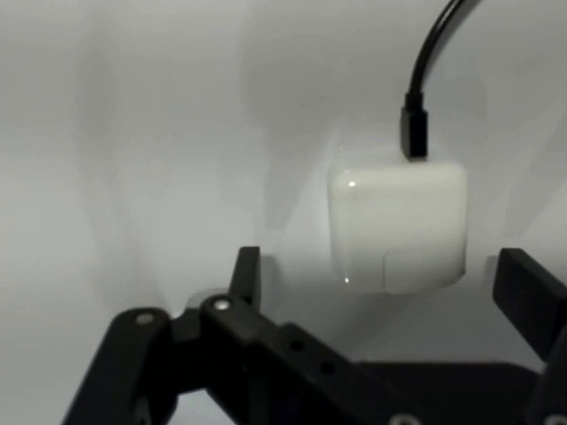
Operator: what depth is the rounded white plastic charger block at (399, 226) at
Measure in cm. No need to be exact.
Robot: About 15 cm
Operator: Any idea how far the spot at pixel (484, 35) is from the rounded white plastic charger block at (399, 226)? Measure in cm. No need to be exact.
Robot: About 7 cm
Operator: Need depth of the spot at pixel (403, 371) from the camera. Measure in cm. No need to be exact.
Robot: About 9 cm
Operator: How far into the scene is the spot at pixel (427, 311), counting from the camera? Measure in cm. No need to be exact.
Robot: About 19 cm
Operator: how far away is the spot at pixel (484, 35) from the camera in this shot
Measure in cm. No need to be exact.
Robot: About 15 cm
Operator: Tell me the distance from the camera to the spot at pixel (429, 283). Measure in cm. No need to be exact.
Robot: About 15 cm
